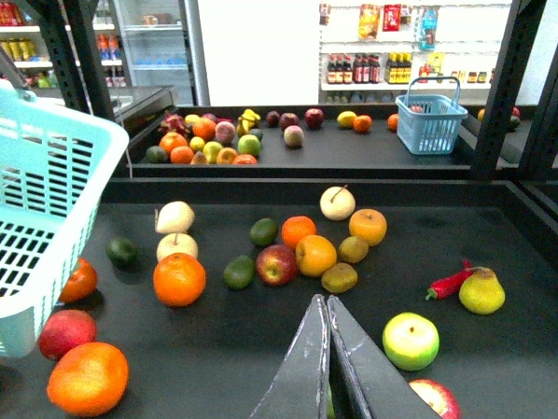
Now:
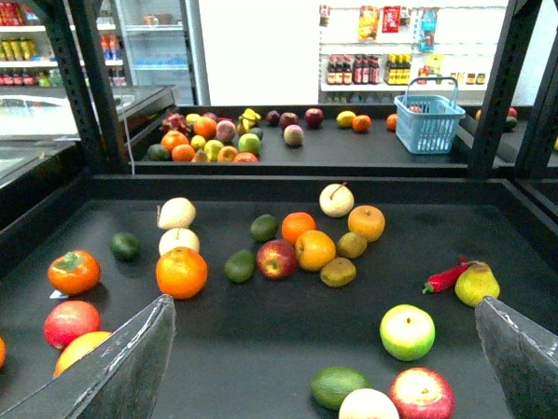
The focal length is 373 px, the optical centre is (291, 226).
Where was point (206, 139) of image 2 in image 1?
[205, 140]
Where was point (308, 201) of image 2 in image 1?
[308, 204]
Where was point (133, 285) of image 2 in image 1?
[130, 291]
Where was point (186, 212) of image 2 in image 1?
[184, 216]
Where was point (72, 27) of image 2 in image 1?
[67, 27]
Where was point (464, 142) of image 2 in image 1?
[466, 142]
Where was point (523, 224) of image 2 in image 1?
[528, 227]
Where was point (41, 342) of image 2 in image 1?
[36, 352]
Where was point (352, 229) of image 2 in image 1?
[353, 233]
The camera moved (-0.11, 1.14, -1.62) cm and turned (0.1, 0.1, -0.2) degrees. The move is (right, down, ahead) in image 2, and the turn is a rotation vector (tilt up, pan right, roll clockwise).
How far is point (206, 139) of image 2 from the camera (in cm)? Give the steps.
Same point in image 1: (205, 140)
Lens distortion: small
Corrected for the turn = (205, 140) rotated by (-0.1, -0.1, 0.2) degrees = (205, 140)
Parallax in x = 205 − 206 = -1 px, too small to triangulate
Estimated depth ≈ 149.5 cm
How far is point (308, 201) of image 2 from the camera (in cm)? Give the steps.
Same point in image 1: (308, 204)
Lens distortion: small
Corrected for the turn = (308, 204) rotated by (-0.1, -0.1, 0.2) degrees = (307, 205)
Parallax in y = 205 − 201 = 4 px, too small to triangulate
Estimated depth ≈ 104.5 cm
